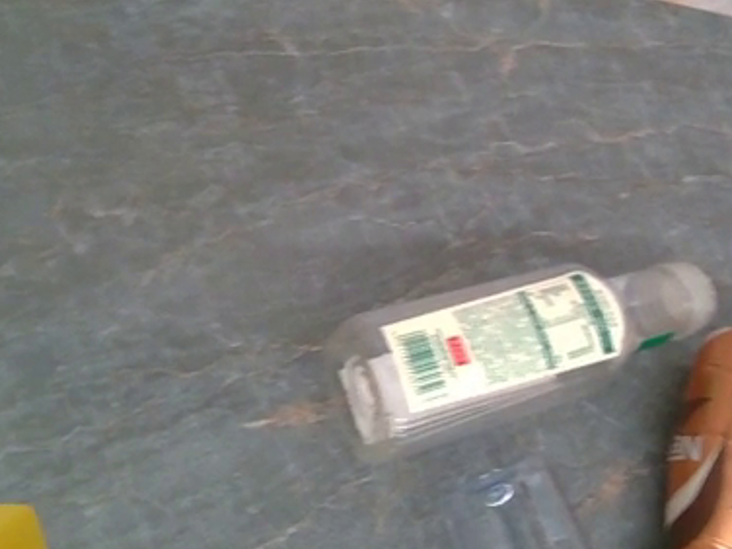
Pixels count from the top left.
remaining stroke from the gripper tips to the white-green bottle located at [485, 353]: 0.203 metres
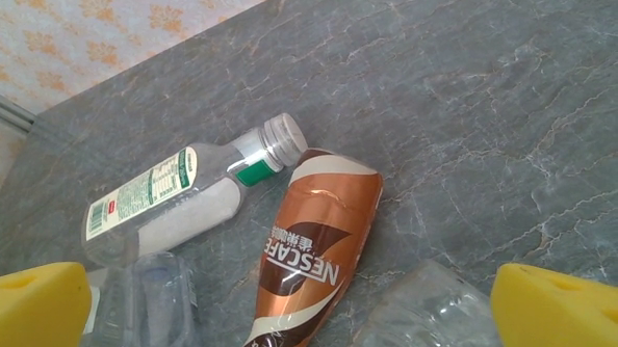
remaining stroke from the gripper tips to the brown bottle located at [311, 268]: 0.106 metres
